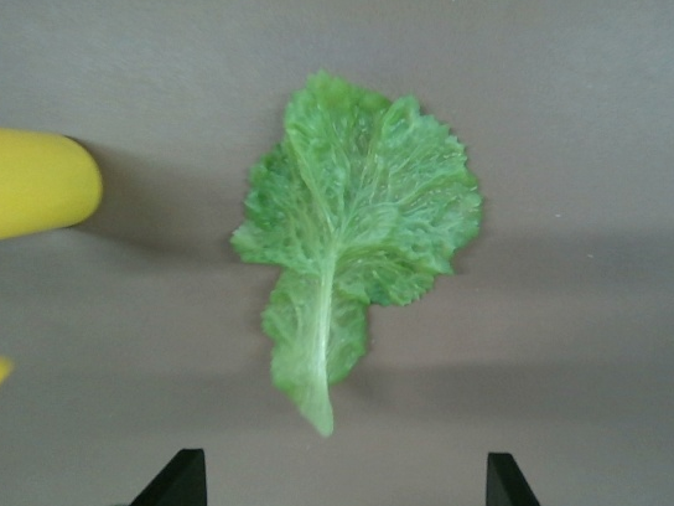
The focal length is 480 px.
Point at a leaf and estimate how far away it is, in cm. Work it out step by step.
Location: (348, 243)
Edge pixels: (264, 328), (423, 114)
Apparent size = √((423 - 264)² + (328 - 114)²) = 267 px
Physical size ≈ 13.6 cm
Depth = focal length × physical size / apparent size = 480 × 13.6 / 267 = 24.4 cm
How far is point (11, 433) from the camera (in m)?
0.294
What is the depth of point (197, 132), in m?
0.245
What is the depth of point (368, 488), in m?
0.301
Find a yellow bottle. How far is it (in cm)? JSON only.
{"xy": [32, 180], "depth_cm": 19.9}
